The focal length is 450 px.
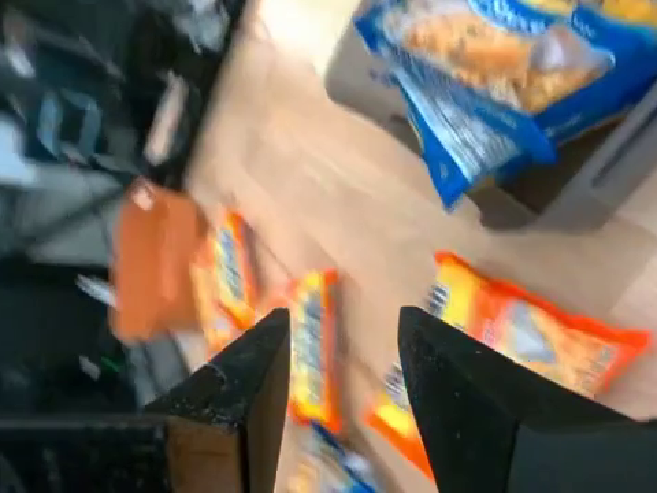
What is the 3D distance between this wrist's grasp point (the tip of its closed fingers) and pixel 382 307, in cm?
25.8

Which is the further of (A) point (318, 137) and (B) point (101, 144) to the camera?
(B) point (101, 144)

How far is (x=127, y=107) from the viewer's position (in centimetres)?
251.7

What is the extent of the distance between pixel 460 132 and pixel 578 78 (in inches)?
2.29

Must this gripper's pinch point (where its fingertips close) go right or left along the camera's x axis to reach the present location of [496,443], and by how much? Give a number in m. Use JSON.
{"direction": "right", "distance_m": 0.021}

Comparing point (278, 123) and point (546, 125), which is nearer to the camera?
point (546, 125)

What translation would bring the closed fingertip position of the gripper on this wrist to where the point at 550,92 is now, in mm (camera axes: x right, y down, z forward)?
(98, -89, 98)

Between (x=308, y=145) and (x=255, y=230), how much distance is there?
122mm

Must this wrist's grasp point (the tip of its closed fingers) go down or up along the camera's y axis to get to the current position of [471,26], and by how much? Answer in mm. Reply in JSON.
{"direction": "up", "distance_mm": 133}

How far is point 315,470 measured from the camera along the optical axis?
1.170 ft

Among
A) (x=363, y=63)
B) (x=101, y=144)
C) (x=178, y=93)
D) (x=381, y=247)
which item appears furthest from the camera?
(x=101, y=144)

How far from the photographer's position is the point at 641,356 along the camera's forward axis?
0.234 metres

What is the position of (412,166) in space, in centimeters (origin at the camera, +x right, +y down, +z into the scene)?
(6.6, -6.3, 35.6)

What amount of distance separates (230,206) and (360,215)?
0.232 metres

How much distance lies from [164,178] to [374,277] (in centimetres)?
42.7

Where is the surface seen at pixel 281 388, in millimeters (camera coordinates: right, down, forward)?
(-9, 28, 86)

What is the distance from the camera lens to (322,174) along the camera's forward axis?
435mm

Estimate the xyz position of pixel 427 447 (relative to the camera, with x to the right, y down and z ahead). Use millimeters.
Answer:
(20, 40, 90)

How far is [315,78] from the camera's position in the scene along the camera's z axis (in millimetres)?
461

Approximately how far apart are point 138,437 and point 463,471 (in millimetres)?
60

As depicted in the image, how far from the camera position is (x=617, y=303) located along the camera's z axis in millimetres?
245

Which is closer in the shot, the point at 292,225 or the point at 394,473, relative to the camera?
the point at 394,473

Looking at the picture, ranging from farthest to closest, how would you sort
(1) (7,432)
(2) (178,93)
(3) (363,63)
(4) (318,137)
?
(2) (178,93) → (4) (318,137) → (3) (363,63) → (1) (7,432)

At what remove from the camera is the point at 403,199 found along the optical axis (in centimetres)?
35.9

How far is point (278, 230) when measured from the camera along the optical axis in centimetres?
48.0

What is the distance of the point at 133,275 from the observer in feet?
2.090

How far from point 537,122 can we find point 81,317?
0.778m
